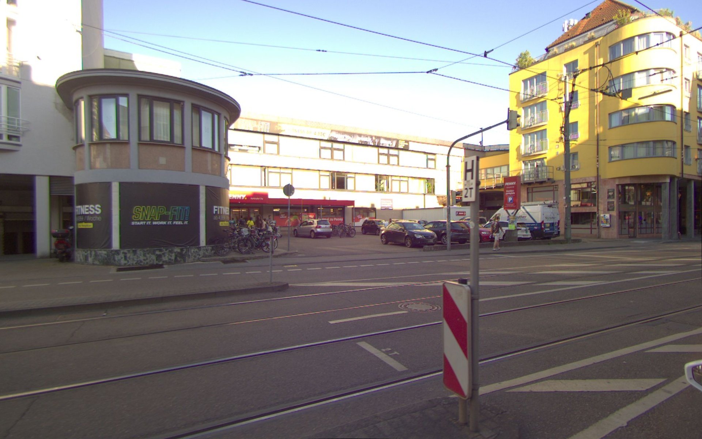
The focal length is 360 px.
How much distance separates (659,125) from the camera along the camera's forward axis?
1119 inches

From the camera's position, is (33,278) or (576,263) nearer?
(33,278)

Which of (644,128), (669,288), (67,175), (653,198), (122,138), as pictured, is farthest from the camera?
(653,198)

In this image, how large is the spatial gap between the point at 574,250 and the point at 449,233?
6.42 meters

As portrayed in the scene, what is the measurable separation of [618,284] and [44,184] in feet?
68.6

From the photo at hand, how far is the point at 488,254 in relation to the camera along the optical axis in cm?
1656

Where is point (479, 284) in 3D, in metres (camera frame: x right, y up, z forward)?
(3.02, -1.44, 8.66)

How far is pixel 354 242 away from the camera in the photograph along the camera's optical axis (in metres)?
22.3

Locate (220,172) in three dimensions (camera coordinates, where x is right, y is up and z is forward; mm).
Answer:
(-5801, 2090, 15634)

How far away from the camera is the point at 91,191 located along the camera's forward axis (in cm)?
1309

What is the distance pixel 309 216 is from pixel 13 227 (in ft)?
68.0

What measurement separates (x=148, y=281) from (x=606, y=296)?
1076 centimetres

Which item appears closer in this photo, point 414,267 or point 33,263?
point 414,267

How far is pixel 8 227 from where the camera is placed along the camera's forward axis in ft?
77.1

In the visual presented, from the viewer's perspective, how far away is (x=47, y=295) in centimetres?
750

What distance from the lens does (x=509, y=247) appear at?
1966 centimetres

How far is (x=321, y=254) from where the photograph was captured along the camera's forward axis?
16340mm

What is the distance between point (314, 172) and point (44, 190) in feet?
76.8

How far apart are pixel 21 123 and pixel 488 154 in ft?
134

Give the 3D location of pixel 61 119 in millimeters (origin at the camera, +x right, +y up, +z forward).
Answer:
(-12785, 4331, 15730)

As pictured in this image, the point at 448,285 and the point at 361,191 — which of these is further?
the point at 361,191

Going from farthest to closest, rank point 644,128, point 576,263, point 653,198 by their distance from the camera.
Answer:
point 653,198
point 644,128
point 576,263

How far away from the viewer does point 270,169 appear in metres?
34.0
